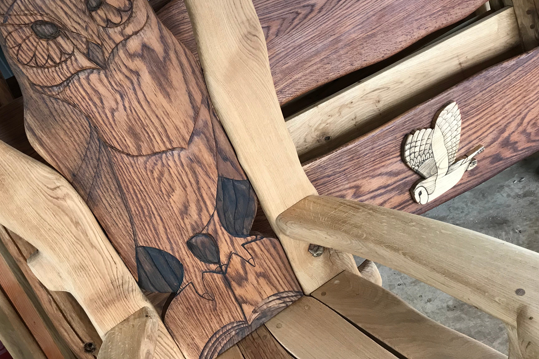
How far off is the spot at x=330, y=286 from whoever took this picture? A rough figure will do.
129 cm
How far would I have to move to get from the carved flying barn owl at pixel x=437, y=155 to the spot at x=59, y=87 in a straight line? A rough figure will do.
90 cm
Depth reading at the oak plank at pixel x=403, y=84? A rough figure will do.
151 cm
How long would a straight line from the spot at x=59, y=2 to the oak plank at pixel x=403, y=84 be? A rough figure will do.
85 cm
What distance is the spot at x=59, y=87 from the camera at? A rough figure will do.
107 cm
